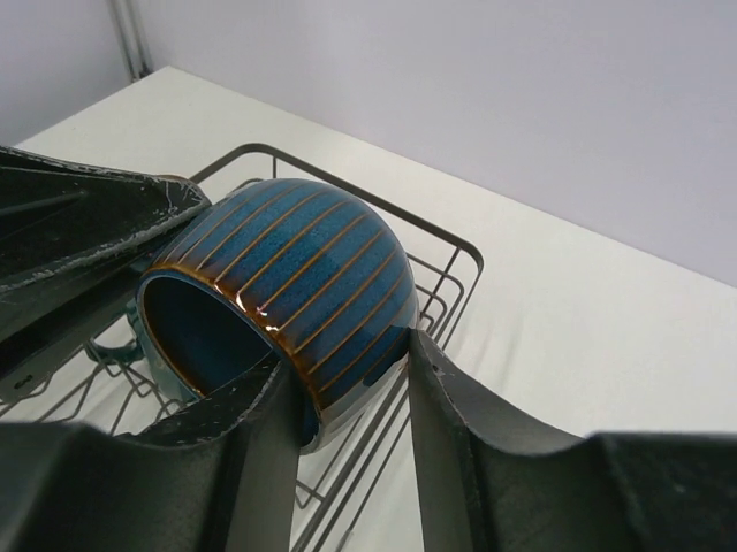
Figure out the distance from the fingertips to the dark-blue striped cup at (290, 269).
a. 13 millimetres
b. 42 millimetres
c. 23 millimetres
b.
